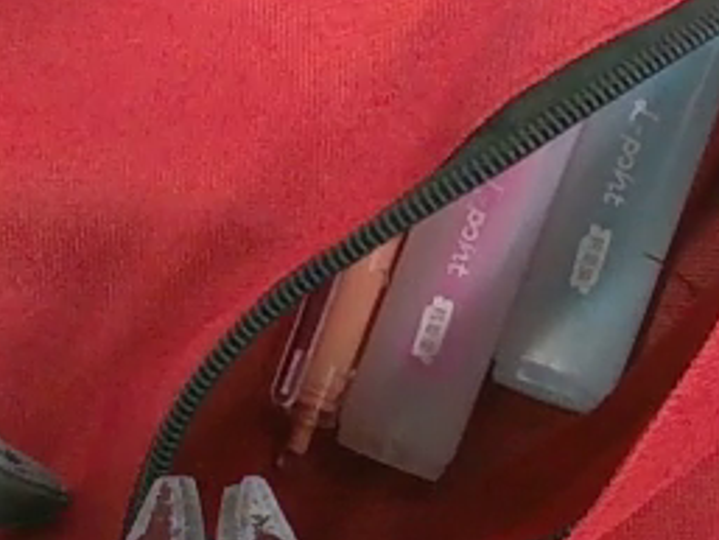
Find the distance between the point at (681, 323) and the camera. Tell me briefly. 23.2 cm, roughly.
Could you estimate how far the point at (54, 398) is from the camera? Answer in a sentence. The depth is 22.1 cm.
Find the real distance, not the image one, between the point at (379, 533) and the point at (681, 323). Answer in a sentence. It's about 6.8 cm.
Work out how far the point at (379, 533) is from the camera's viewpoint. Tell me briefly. Looks like 22.3 cm.
